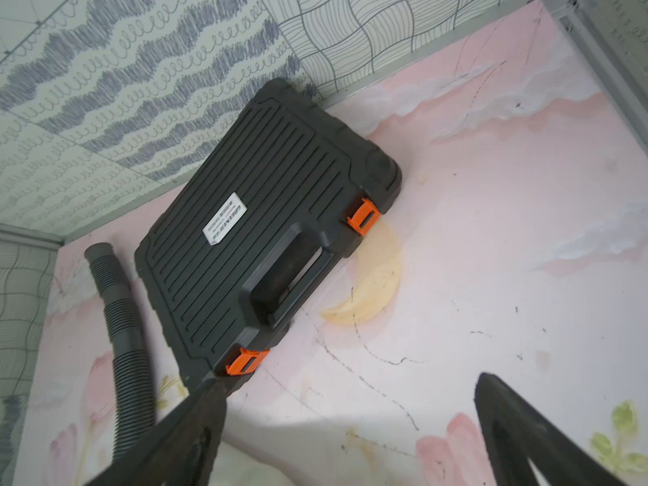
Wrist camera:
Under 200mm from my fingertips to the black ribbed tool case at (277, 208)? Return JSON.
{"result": false}
